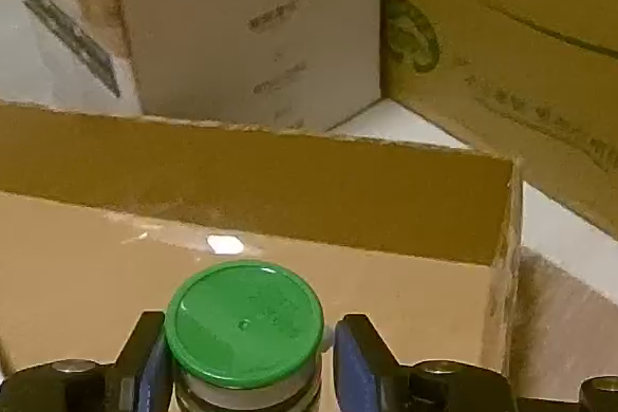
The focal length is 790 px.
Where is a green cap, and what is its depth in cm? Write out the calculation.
Location: (246, 325)
Opposite edges: (166, 325), (323, 325)
Size in the image = 323 - 166 = 157 px
Actual size: about 2.7 cm
Depth = focal length * actual size / size in the image = 790 * 2.7 / 157 = 13.6 cm
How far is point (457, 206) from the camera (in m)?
0.30
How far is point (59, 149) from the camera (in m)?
0.35
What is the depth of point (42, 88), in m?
0.45
